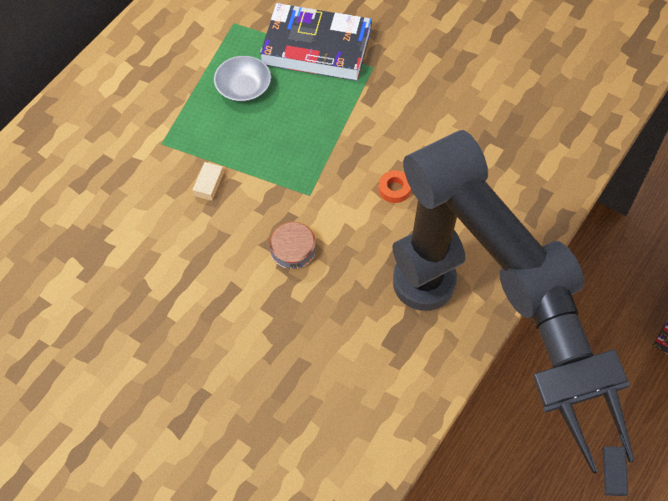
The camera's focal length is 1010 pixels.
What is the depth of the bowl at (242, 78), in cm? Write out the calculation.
True size ≈ 11.4 cm
Endpoints: (214, 78), (270, 78)
Size in pixels = 270 - 214 = 56 px
Distance = focal length * true size / size in pixels = 1010 * 11.4 / 56 = 205.6 cm
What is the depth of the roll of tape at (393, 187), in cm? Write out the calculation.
True size ≈ 6.5 cm
Endpoints: (387, 172), (399, 202)
Size in pixels = sqrt((399 - 387)^2 + (202 - 172)^2) = 32 px
Distance = focal length * true size / size in pixels = 1010 * 6.5 / 32 = 205.2 cm
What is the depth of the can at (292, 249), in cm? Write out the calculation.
True size ≈ 8.8 cm
Endpoints: (292, 222), (292, 268)
Size in pixels = 268 - 222 = 46 px
Distance = focal length * true size / size in pixels = 1010 * 8.8 / 46 = 193.2 cm
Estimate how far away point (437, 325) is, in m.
1.802
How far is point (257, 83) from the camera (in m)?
2.064
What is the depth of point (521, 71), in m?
2.079
